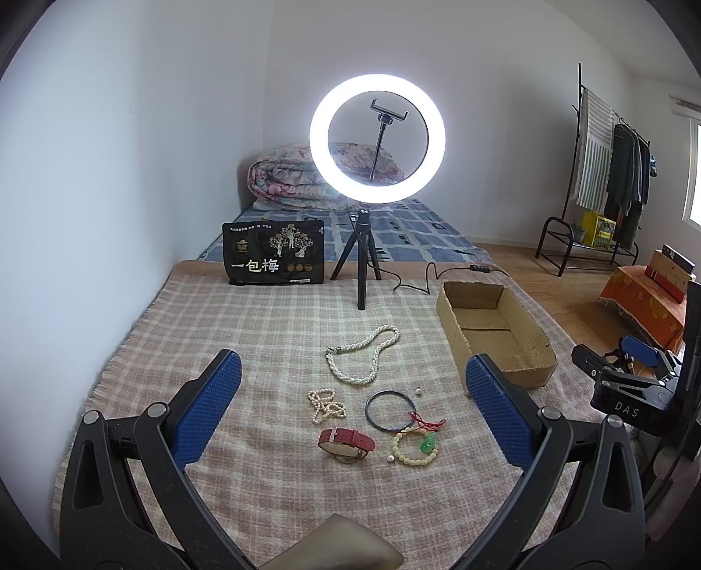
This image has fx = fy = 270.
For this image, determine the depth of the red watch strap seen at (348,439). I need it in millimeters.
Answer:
250mm
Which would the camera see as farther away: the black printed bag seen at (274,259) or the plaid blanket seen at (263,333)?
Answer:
The black printed bag
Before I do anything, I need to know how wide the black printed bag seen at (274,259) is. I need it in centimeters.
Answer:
14.6cm
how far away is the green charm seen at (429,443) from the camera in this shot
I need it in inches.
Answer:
11.4in
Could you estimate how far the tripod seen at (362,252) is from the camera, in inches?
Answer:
22.1in
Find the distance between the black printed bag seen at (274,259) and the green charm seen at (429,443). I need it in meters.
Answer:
0.482m
